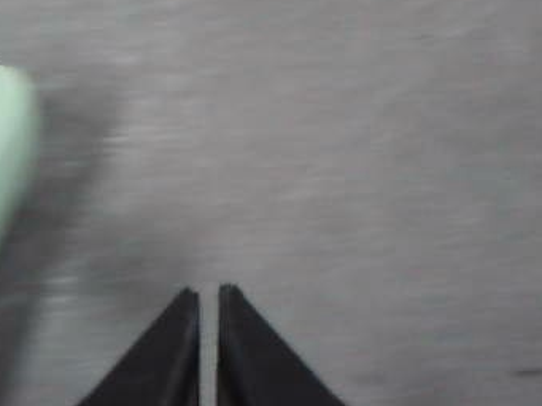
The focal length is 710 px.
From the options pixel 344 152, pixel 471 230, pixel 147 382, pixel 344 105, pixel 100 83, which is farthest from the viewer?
pixel 100 83

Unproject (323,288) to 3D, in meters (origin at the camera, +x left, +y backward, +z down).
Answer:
(-0.020, -0.287, 0.033)

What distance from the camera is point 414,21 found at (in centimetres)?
45.5

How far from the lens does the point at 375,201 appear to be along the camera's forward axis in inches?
12.77

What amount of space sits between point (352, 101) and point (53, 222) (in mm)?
170

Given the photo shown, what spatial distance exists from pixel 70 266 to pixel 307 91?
16.9 cm

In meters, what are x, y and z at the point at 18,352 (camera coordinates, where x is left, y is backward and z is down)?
(0.097, -0.274, 0.057)

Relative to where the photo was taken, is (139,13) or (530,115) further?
(139,13)

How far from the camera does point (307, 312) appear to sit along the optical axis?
278mm

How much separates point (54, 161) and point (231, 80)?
115 mm

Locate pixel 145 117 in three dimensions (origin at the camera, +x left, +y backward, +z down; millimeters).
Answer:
(71, -398, -48)

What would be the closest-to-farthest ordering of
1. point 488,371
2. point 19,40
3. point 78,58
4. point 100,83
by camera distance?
point 488,371
point 100,83
point 78,58
point 19,40

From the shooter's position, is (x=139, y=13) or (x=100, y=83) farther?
(x=139, y=13)

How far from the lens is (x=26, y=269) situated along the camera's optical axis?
0.308 metres

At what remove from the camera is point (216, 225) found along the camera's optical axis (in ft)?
1.053

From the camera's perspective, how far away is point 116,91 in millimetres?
422

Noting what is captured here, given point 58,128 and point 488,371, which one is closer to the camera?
point 488,371

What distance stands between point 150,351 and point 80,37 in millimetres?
428

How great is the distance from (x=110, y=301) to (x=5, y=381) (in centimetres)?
4.9

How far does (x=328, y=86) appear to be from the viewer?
40.4 cm

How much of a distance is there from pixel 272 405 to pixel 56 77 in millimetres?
398

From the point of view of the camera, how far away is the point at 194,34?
47.3 cm

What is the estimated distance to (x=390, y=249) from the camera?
301 mm
